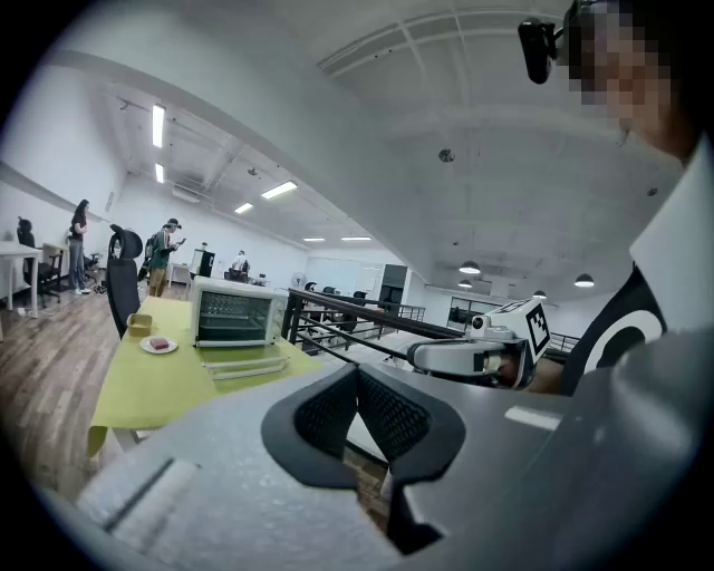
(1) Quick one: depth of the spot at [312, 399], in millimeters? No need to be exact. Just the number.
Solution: 70
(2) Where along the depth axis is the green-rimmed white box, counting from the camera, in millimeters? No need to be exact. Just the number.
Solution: Can't see any green-rimmed white box
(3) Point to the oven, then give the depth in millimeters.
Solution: [235, 316], 672 millimetres
